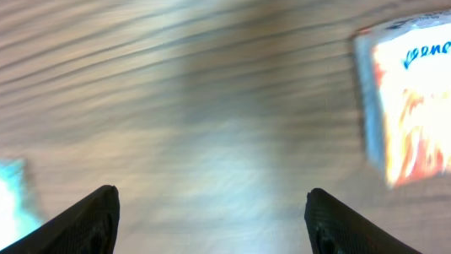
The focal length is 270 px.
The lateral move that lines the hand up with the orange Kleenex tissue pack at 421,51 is 9.8 cm right.
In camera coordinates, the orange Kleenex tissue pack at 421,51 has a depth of 12.9 cm.
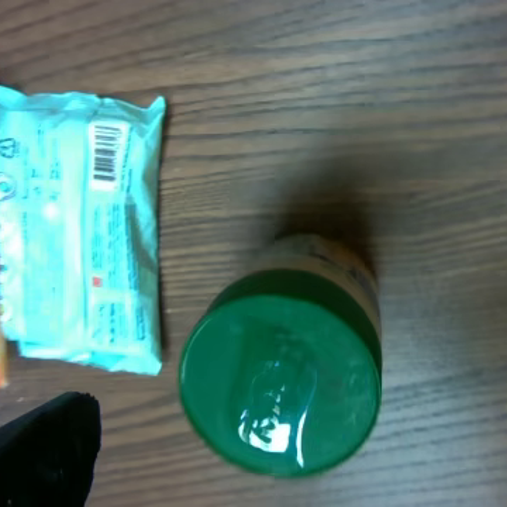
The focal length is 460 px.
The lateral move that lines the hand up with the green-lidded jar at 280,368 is 1.1 cm left.
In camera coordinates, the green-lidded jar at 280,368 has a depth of 14.1 cm.
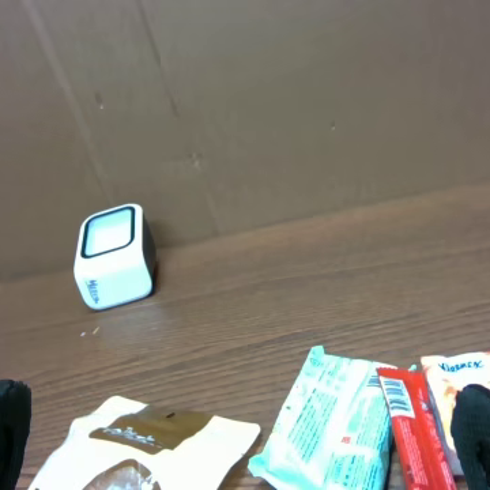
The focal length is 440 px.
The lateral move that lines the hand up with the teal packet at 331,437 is 5.3 cm right.
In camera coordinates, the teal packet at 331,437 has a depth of 27.1 cm.
